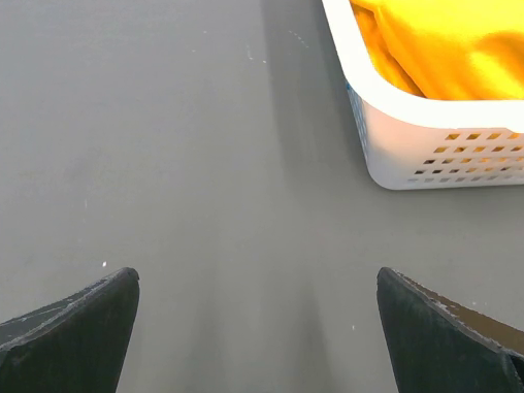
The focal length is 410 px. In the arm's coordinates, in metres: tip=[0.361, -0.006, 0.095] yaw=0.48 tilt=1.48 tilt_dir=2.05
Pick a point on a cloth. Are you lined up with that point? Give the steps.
Cloth: pixel (447, 34)
Going straight down, the gripper lands at: (258, 348)
Gap right in the image ≈ 0.088 m
Gap up in the image ≈ 0.111 m
Image right, in the arm's axes = (cos(yaw), sin(yaw)) = (cos(0.48), sin(0.48)) = (0.887, 0.462)
Image up, in the arm's axes = (-sin(yaw), cos(yaw)) = (-0.462, 0.887)
Move = gap right × image right + gap up × image up = 0.088 × (0.887, 0.462) + 0.111 × (-0.462, 0.887) = (0.027, 0.139) m
Goal = tip + move = (0.361, -0.006) + (0.027, 0.139) = (0.388, 0.133) m
Length of the move = √(0.027² + 0.139²) = 0.142 m
Lined up (within 0.02 m)? 0.142 ≥ 0.02, so no
